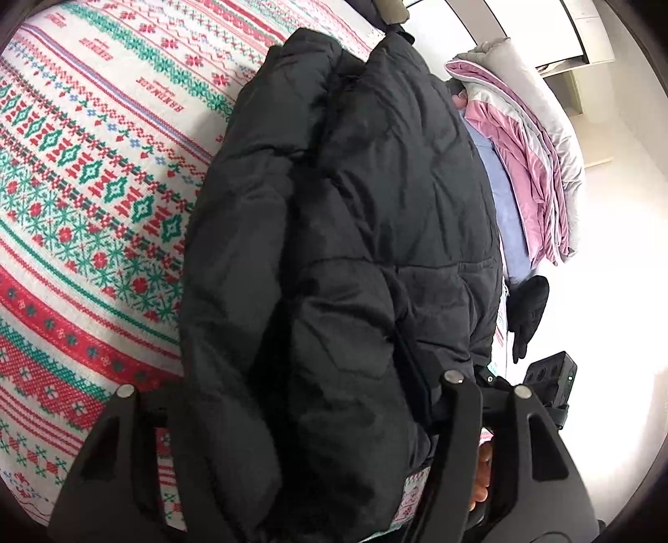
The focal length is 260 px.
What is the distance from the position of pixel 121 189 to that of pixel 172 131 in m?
0.044

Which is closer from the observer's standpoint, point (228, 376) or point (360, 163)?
point (228, 376)

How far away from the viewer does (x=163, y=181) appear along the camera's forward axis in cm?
9.8

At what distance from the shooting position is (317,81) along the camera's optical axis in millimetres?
111

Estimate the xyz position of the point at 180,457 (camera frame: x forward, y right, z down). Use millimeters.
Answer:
(45, -37, 48)

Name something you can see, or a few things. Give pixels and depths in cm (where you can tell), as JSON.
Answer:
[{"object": "black puffer jacket", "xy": [335, 234], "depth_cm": 8.7}, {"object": "patterned blanket", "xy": [84, 168]}]

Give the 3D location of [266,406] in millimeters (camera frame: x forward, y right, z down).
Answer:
(66, -17, 40)

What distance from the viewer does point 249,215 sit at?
0.270 feet

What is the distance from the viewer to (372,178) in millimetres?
96

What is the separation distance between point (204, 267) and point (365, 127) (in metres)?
0.087

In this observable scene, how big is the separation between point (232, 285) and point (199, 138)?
96mm

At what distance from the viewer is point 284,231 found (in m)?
0.088

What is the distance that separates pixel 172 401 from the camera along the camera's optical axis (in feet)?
0.197

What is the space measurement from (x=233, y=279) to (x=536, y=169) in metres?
0.930

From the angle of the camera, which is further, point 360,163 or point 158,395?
point 360,163

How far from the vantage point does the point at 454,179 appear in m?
0.116

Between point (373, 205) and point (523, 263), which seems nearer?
point (373, 205)

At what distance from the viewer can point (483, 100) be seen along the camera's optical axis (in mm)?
509
